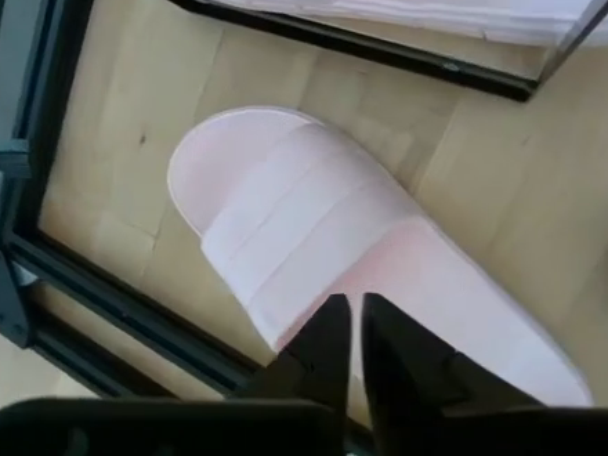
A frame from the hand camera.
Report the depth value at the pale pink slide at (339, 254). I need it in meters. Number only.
0.190
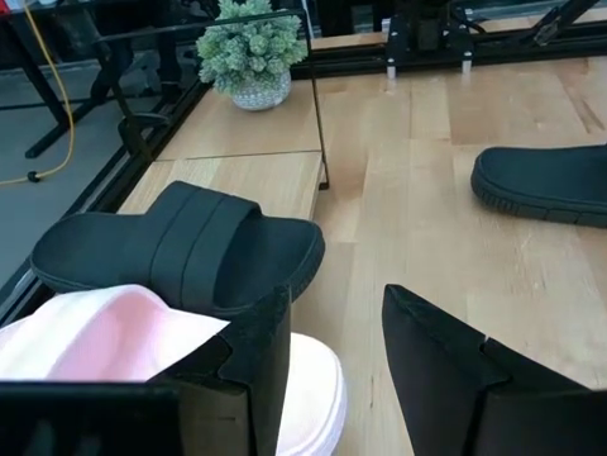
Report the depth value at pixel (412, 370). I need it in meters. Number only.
0.083
